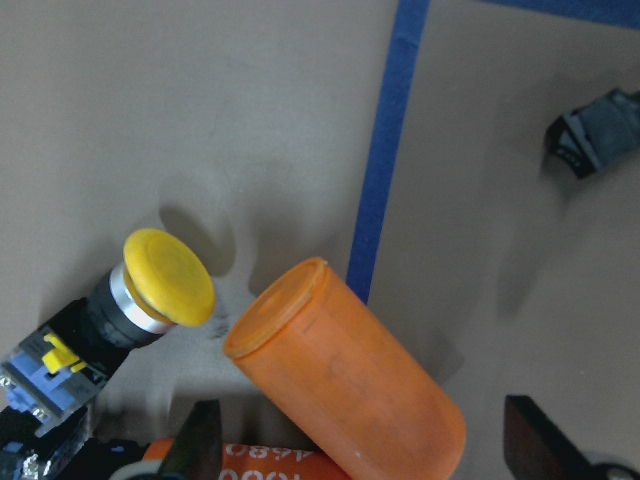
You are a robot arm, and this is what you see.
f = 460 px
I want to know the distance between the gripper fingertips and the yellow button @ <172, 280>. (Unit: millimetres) 76
